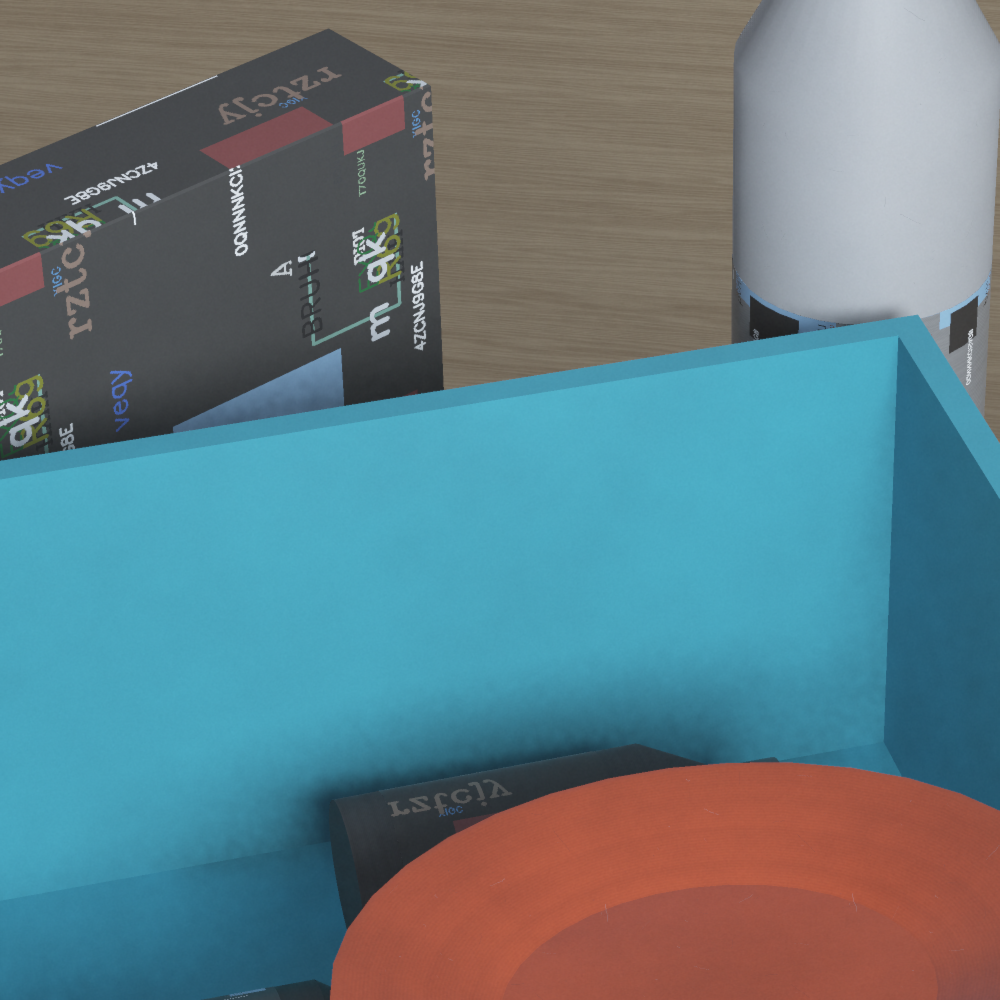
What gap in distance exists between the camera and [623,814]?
1178 millimetres

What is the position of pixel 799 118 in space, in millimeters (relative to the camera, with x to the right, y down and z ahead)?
(96, -123, 1277)

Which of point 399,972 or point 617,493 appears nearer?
point 399,972

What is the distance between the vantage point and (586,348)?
2.831 m

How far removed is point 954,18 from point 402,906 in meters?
0.350

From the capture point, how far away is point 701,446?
1285mm

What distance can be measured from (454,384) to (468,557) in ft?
4.965

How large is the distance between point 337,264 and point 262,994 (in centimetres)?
30.8

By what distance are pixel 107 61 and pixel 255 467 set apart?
6.548 feet

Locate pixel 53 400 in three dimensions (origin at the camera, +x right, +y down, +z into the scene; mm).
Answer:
(-147, -33, 1304)

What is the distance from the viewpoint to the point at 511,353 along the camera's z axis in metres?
2.828

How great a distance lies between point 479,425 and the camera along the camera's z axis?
1.259 meters

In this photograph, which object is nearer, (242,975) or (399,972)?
(399,972)

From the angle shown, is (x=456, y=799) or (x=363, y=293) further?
(x=363, y=293)

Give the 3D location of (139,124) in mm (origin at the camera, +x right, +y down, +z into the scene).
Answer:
(-122, -127, 1339)

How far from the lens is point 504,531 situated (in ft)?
4.215

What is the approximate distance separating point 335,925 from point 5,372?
21.1 centimetres

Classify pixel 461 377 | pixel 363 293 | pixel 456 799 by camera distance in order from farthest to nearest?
pixel 461 377, pixel 363 293, pixel 456 799

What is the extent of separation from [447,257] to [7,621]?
1.699m

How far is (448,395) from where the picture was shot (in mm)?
1258

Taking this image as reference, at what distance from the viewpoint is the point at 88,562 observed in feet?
4.107

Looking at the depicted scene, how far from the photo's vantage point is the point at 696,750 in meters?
1.357

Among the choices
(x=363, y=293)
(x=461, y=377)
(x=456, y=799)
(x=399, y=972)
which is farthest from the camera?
(x=461, y=377)
